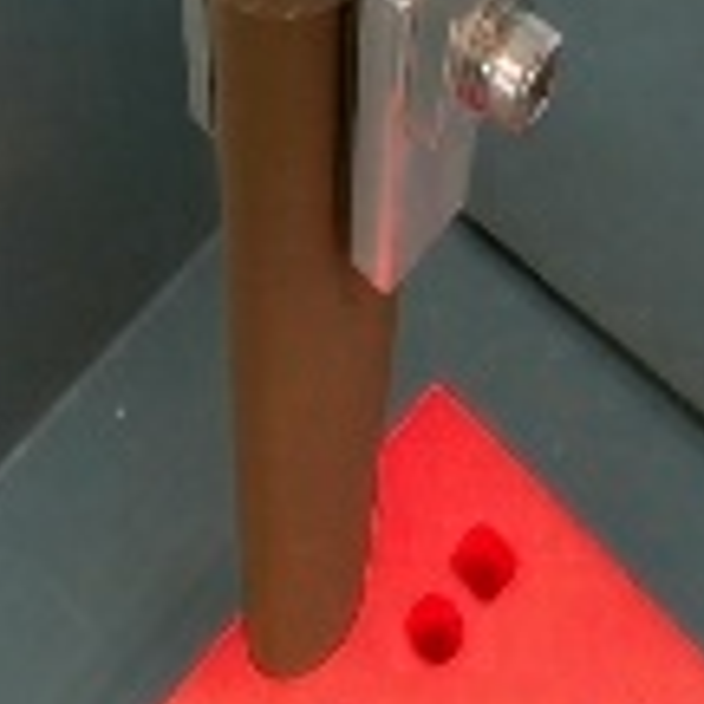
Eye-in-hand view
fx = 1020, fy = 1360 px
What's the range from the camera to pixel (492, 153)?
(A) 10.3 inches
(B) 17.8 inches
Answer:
B
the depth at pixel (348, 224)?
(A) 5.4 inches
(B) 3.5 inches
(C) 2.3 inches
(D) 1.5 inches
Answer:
A
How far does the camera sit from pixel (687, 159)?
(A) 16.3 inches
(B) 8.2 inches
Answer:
A
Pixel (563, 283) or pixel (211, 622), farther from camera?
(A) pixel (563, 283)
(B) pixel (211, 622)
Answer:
A
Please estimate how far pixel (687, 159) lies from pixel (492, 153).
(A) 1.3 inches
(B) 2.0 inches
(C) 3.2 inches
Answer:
C
